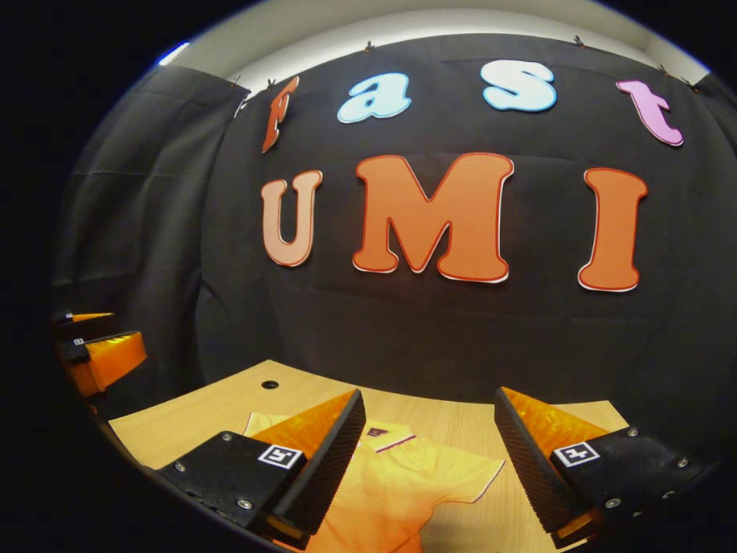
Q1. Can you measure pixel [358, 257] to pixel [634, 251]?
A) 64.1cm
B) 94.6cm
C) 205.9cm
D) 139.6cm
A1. A

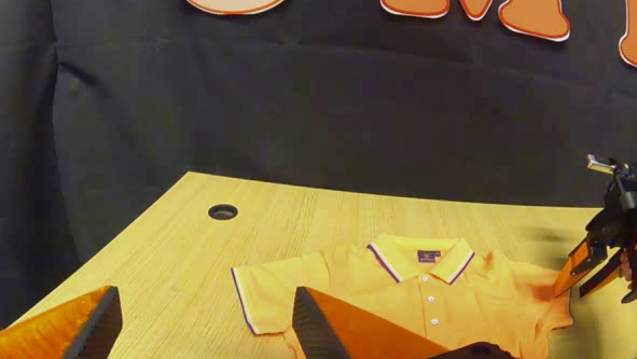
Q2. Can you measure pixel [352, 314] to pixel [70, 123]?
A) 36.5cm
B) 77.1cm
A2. B

